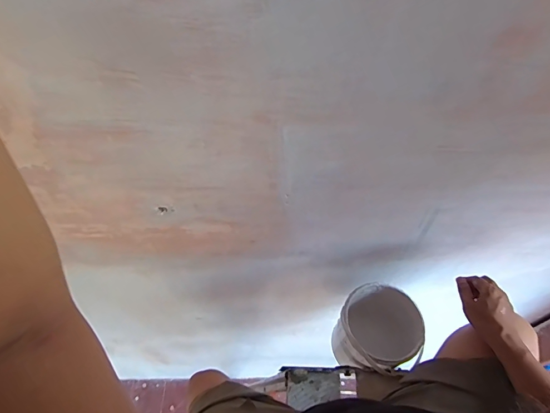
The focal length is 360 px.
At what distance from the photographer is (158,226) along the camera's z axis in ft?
2.350

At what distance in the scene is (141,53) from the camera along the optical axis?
407mm

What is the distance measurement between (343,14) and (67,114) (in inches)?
14.45

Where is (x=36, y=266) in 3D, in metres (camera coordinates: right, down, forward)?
(-0.155, 0.039, 0.239)

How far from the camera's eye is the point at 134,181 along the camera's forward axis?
0.590 m

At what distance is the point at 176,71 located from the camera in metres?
0.428

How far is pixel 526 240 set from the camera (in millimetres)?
773

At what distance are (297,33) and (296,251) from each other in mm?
507

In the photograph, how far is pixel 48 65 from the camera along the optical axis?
41.9 centimetres

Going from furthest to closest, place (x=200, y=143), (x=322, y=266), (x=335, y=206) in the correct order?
(x=322, y=266) → (x=335, y=206) → (x=200, y=143)

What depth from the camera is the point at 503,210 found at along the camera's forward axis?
0.666 m

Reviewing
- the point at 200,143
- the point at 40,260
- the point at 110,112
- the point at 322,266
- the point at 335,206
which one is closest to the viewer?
the point at 40,260

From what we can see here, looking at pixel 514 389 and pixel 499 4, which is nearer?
pixel 499 4

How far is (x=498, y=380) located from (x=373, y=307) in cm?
32.7

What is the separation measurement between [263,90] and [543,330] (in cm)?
125.8

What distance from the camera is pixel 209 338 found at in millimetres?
1463

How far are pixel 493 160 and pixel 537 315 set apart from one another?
0.830 m

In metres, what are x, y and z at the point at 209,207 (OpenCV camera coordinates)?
(-0.120, 0.002, 0.664)

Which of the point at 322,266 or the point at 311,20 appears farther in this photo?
the point at 322,266

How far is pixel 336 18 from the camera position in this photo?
0.367 meters

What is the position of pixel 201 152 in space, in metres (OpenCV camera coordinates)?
(-0.110, -0.081, 0.542)

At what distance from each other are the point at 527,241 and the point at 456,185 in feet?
1.063

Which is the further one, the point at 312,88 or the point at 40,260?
the point at 312,88
